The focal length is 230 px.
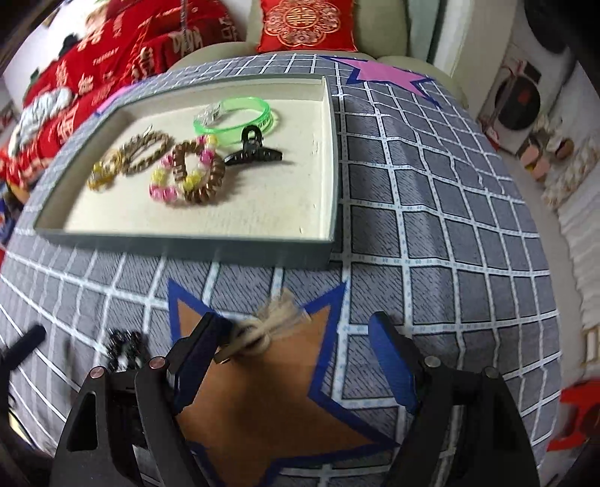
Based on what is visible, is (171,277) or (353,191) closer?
(171,277)

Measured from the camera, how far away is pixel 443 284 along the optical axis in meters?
0.13

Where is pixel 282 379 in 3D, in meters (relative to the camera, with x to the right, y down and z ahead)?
(-0.006, 0.064, 0.107)

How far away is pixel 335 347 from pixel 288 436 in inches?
2.20

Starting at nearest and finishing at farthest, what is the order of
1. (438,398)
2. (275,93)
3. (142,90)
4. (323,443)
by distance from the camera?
(438,398), (323,443), (275,93), (142,90)

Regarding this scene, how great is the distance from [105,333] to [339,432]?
0.16 meters

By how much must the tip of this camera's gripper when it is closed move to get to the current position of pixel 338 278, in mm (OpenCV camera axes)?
(25, -23, 2)

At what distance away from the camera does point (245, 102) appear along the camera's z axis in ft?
0.67

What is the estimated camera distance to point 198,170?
0.14 m

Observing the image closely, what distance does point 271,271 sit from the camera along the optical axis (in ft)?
0.44

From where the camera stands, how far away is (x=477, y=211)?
0.16m

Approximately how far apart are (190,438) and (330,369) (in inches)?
3.57

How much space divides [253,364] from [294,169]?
0.14 meters

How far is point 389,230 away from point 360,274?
40 millimetres

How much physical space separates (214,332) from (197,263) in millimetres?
51

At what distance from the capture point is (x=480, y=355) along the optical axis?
104mm

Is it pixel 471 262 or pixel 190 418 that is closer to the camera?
pixel 190 418

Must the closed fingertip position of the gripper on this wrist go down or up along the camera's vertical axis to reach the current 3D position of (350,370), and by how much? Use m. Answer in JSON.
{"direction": "down", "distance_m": 0.024}

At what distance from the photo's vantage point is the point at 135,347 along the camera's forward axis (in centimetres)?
10.6

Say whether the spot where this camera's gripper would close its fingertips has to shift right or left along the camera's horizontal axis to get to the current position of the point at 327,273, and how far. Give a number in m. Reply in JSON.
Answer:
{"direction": "right", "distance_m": 0.019}

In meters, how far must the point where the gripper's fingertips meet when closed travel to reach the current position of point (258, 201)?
0.08

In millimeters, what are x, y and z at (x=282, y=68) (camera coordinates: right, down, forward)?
(-19, -299, 279)

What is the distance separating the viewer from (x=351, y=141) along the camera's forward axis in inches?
7.30

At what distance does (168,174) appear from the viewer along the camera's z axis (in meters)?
0.17

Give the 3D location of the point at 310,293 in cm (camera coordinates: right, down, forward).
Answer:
(0.9, 2.1, 12.8)

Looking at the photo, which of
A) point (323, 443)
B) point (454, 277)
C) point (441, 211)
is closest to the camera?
point (323, 443)

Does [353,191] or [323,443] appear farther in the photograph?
[353,191]
